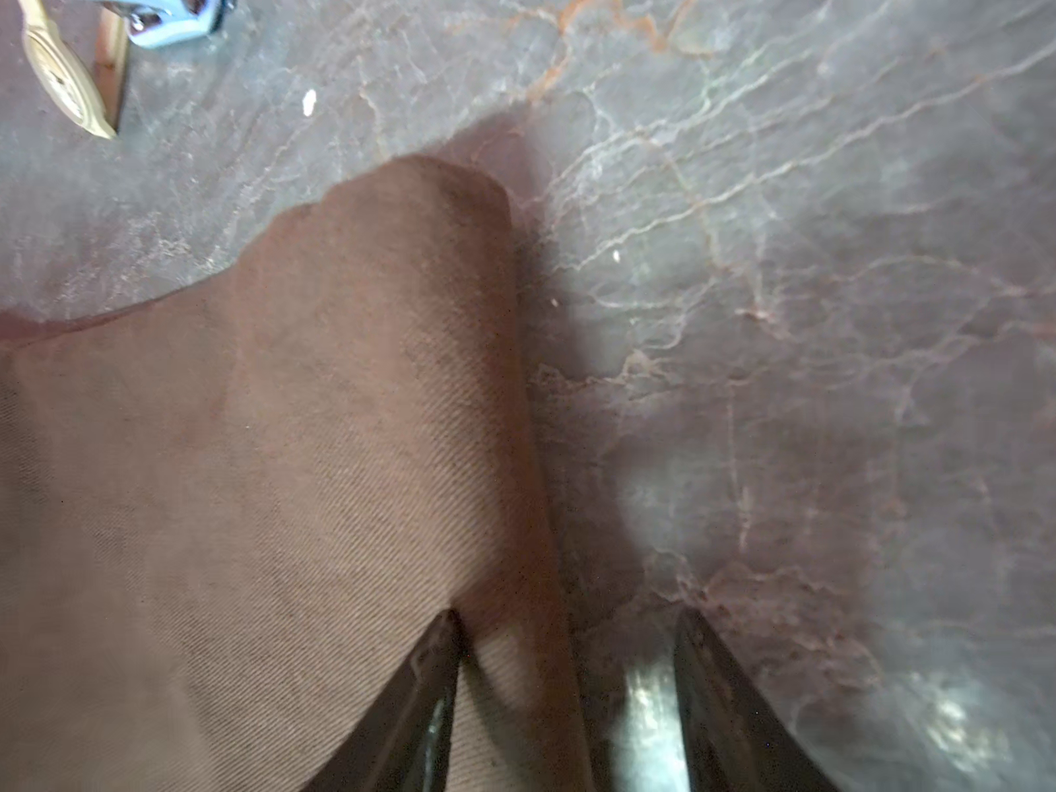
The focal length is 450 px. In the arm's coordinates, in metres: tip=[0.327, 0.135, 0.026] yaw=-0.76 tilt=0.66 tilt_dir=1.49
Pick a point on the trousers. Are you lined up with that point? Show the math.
Trousers: pixel (243, 446)
Going straight down, the gripper lands at: (568, 624)
Gap right in the image ≈ -0.106 m
Gap up in the image ≈ 0.035 m
Image right, in the arm's axes = (cos(yaw), sin(yaw)) = (cos(-0.76), sin(-0.76)) = (0.725, -0.689)
Image up, in the arm's axes = (-sin(yaw), cos(yaw)) = (0.689, 0.725)
Move = gap right × image right + gap up × image up = -0.106 × (0.725, -0.689) + 0.035 × (0.689, 0.725) = (-0.053, 0.098) m
Goal = tip + move = (0.327, 0.135) + (-0.053, 0.098) = (0.274, 0.233) m
Length of the move = √((-0.053)² + 0.098²) = 0.111 m
Lined up (within 0.02 m)? 0.111 ≥ 0.02, so no
